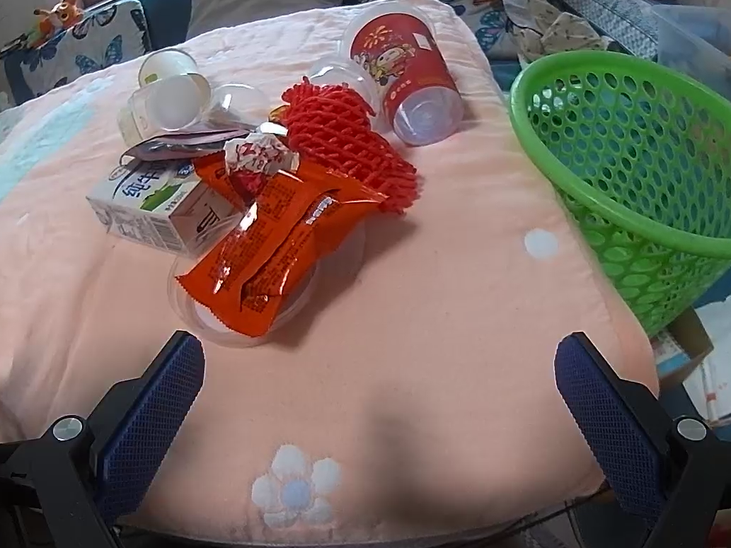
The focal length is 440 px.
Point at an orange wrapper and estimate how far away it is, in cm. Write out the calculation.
Pixel: (306, 211)
Edge pixels: (214, 313), (339, 174)
Span in the image = √((339 - 214)² + (313 - 174)²) = 187 px
Physical span ≈ 10.4 cm
Distance from the camera = focal length × physical span / span in the image = 440 × 10.4 / 187 = 24.5 cm
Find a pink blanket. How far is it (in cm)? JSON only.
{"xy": [405, 412], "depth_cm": 18.4}
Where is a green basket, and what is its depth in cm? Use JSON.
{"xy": [672, 186], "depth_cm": 41.7}
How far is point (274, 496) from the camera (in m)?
0.161
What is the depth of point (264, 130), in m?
0.310
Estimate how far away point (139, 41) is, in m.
1.237
